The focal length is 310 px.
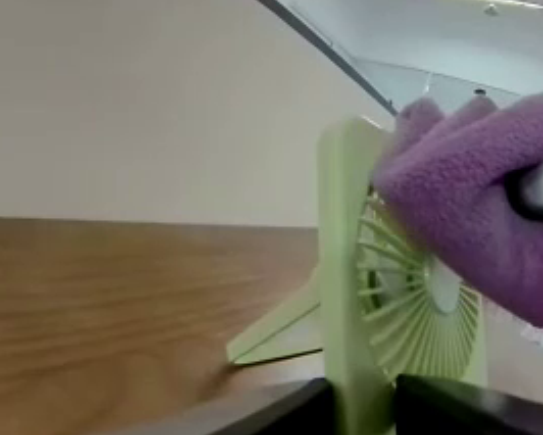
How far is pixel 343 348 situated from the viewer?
93 millimetres

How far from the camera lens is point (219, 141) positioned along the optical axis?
1.130ft

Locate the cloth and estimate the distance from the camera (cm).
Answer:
[488,203], 9.3 cm

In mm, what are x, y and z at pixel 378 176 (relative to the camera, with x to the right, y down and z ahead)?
(37, -15, 103)

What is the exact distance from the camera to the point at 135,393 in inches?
5.16

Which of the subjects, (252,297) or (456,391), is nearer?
(456,391)

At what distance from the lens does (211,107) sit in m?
0.322

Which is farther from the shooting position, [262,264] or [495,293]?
[262,264]

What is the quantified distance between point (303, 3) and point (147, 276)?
161.63 inches

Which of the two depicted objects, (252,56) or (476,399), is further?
(252,56)

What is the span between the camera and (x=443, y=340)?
0.357ft

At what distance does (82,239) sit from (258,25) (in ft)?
0.873

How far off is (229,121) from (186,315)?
22.0cm

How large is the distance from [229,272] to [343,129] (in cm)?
19.5

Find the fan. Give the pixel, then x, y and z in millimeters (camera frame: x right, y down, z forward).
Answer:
[364, 327], at (30, 37, 95)

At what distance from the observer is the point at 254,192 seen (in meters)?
0.409

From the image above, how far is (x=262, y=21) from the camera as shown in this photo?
12.32 inches

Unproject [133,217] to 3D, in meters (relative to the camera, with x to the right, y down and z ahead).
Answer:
(-0.137, -0.001, 0.311)

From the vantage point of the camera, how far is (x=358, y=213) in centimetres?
10.2
